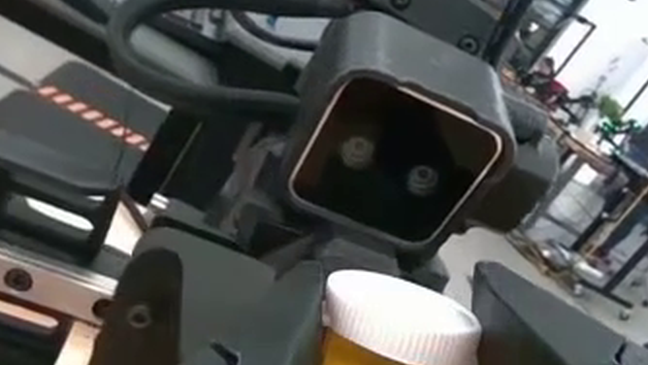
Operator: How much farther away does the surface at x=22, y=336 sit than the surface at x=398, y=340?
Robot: I'd say 5.5 centimetres.
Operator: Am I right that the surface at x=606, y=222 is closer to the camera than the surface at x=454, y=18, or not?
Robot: nope
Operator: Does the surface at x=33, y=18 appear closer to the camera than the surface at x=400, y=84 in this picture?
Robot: nope
